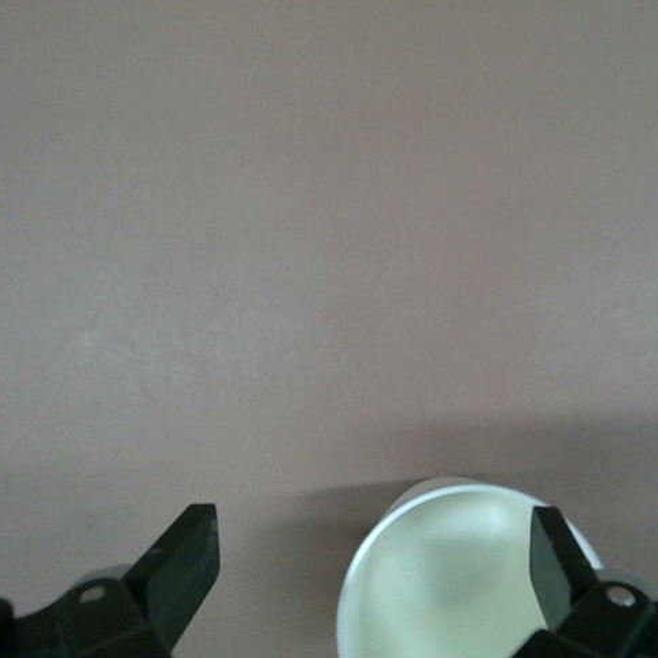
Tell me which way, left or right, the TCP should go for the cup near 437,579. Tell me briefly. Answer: The cup near 437,579 lies to the gripper's right.
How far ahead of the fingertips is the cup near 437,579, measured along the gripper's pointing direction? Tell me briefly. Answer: Looking down the gripper's axis, the fingertips are behind the cup near 437,579 by 6 centimeters.
